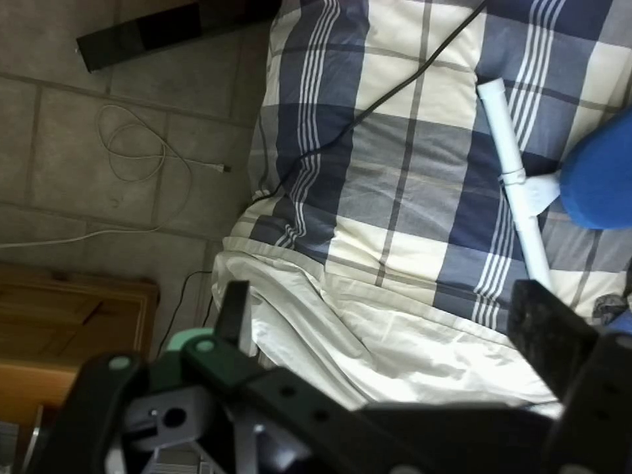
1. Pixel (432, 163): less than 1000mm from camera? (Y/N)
Y.
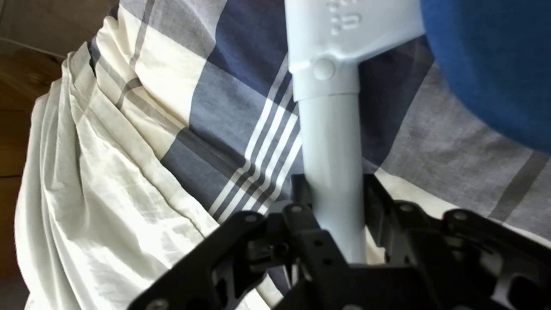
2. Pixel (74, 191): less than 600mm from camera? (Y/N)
Y.
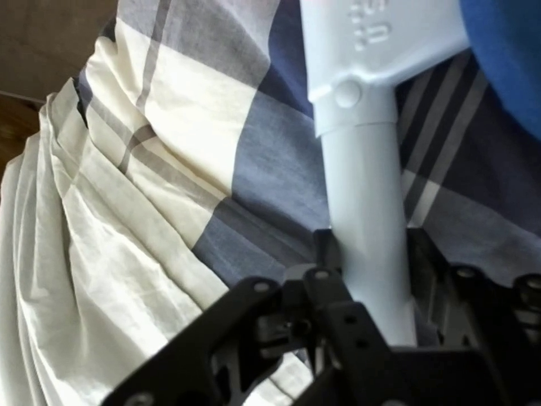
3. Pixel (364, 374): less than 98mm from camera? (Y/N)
Y.
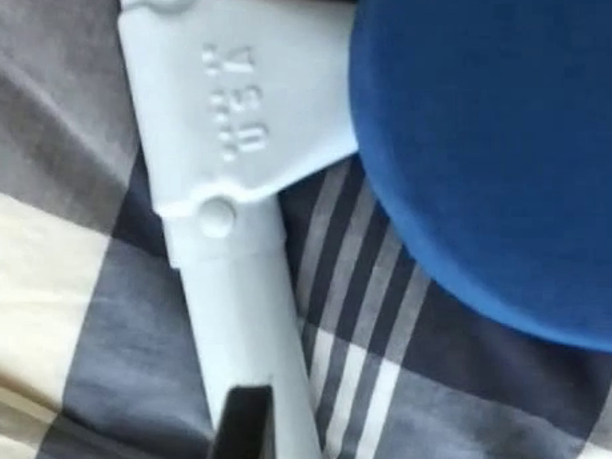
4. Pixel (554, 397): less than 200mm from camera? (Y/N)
N.
